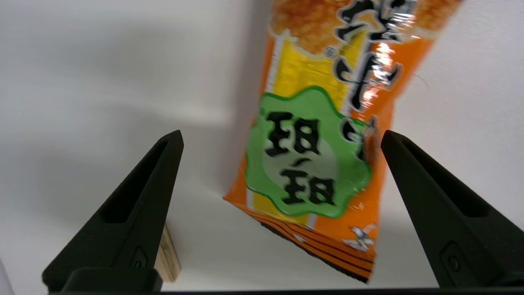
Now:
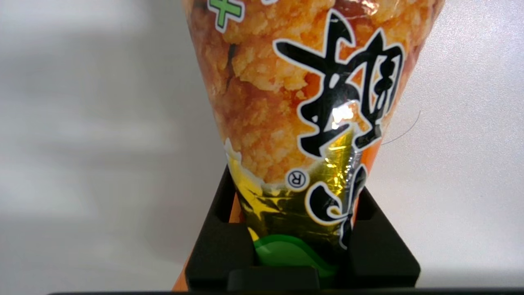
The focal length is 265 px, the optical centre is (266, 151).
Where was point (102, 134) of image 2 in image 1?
[159, 54]
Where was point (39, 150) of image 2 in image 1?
[110, 65]
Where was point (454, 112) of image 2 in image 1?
[470, 49]
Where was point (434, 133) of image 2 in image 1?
[449, 68]
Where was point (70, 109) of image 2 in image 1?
[137, 30]
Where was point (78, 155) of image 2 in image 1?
[139, 72]
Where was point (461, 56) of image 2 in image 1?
out of view
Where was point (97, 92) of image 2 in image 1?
[159, 16]
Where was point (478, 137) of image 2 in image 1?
[492, 75]
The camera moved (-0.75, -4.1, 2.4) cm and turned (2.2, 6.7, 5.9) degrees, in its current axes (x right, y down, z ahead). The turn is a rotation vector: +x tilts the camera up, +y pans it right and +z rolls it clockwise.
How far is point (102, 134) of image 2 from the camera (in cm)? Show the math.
Match in image 1: (159, 54)
Lens distortion: small
Corrected for the turn = (159, 54) rotated by (-2.2, -6.7, -5.9) degrees = (113, 74)
Shift in y = 74 - 134 = -60 px
Pixels from centre = 74 - 151 = -77 px
Depth = (focal length * move down - pixels from centre * move ahead) / shift = (265 * (-4.1) - (-77) * 2.4) / (-60) = (-1086.5 - (-184.8)) / (-60) = -901.7 / (-60) = 15.0 cm
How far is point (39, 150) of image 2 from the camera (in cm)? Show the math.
Match in image 1: (110, 65)
Lens distortion: small
Corrected for the turn = (110, 65) rotated by (-2.2, -6.7, -5.9) degrees = (59, 89)
Shift in y = 89 - 150 = -61 px
Pixels from centre = 89 - 151 = -62 px
Depth = (focal length * move down - pixels from centre * move ahead) / shift = (265 * (-4.1) - (-62) * 2.4) / (-61) = (-1086.5 - (-148.8)) / (-61) = -937.7 / (-61) = 15.4 cm
